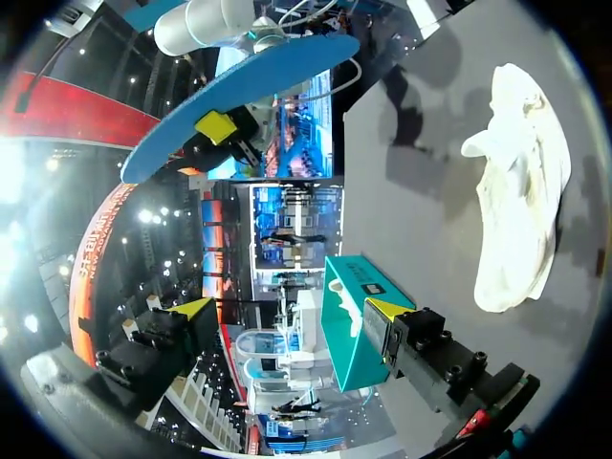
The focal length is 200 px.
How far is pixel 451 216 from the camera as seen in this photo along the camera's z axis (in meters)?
0.29

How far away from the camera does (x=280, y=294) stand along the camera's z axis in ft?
21.18

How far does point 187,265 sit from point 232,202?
273.3 centimetres

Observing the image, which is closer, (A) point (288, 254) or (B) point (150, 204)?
(B) point (150, 204)

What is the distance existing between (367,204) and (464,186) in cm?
42.5

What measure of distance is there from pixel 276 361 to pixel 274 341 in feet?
2.26

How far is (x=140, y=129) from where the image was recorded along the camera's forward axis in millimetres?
3034

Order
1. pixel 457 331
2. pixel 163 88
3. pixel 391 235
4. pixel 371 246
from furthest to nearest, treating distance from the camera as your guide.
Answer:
pixel 163 88
pixel 371 246
pixel 391 235
pixel 457 331

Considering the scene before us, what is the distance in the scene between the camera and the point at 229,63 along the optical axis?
182.5 centimetres

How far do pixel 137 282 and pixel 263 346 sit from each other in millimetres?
4254

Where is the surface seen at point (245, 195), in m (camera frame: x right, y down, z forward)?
(-1.793, -1.101, 6.687)

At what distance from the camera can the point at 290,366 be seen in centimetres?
484.9

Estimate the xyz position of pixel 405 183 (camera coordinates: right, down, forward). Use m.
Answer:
(0.264, -0.109, 0.437)

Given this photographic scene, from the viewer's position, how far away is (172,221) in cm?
547.5

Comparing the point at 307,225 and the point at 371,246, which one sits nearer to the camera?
the point at 371,246

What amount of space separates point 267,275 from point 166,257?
3.42 metres

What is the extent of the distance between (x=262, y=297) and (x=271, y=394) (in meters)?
3.64

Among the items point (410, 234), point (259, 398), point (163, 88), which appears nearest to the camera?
point (410, 234)

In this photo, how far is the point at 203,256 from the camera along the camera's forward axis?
6581mm

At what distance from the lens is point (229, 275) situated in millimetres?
6652

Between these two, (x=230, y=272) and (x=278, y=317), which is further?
(x=230, y=272)

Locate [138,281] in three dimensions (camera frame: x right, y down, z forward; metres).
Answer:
(-4.329, 1.458, 4.080)

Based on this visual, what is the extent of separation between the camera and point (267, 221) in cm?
672.0
